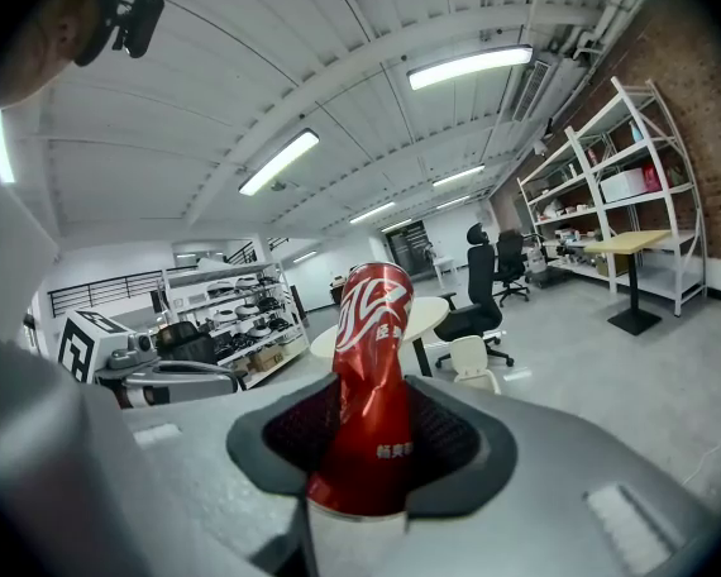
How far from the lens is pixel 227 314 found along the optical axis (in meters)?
2.292

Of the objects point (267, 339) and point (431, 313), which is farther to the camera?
point (267, 339)

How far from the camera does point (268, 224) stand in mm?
3643

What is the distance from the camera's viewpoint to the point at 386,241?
494.6cm

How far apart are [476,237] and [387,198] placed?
3.638 meters

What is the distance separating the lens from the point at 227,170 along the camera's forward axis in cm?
162.7

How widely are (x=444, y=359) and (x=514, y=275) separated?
5.557 ft

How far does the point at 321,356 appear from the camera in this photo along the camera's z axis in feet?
3.156

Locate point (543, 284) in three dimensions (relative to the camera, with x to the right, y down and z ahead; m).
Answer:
(2.669, -0.056, 2.125)

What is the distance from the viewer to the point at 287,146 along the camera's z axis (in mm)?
1444

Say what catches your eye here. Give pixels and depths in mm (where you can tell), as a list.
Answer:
- can (375, 333)
- bin (474, 357): 819 mm

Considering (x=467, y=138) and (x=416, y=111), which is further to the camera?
(x=467, y=138)

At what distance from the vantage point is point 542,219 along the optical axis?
94.54 inches

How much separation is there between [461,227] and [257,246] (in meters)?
4.769

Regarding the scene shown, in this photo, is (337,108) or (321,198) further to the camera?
(321,198)

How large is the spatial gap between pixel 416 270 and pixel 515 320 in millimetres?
3349

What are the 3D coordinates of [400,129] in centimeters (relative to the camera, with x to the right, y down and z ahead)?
(49.5, -208.8, 204.8)

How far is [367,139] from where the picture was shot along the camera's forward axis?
7.015 feet
